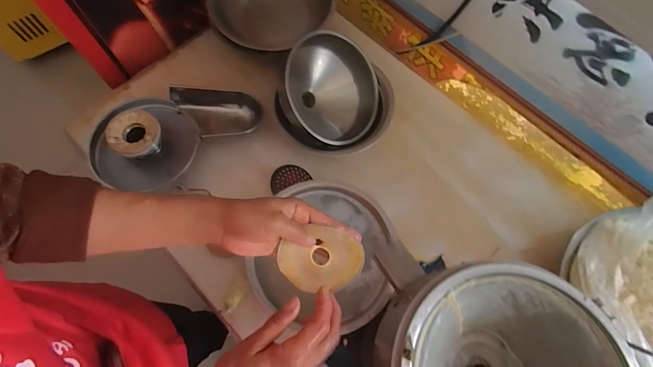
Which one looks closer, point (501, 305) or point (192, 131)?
point (501, 305)

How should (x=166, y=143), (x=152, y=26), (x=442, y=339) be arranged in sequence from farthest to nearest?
(x=152, y=26) → (x=166, y=143) → (x=442, y=339)

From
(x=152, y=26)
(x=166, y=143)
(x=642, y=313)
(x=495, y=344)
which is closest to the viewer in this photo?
(x=495, y=344)

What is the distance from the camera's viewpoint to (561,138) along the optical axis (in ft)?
2.783

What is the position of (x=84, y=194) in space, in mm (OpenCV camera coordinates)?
(-238, 11, 344)

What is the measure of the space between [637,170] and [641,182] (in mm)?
30

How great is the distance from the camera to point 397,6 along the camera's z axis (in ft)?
3.132

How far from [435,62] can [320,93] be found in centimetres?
36.1

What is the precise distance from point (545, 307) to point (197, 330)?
0.919 meters

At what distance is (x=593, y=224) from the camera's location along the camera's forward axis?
70.9cm

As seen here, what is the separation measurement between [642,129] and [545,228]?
0.273 metres

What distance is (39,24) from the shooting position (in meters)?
1.363

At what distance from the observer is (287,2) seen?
0.944 metres

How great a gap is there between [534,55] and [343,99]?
0.431 m

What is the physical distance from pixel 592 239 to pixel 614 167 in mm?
231

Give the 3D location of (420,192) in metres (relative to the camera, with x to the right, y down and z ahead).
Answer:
(0.253, 0.025, 0.938)

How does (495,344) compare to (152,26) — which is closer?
(495,344)

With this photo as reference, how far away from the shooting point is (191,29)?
103.8cm

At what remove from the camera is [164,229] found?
1.180 feet

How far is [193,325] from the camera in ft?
3.333

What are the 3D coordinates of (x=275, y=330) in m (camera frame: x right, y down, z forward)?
(-0.049, 0.143, 0.340)

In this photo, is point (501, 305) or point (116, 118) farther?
point (116, 118)

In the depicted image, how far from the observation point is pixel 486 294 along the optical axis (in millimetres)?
378
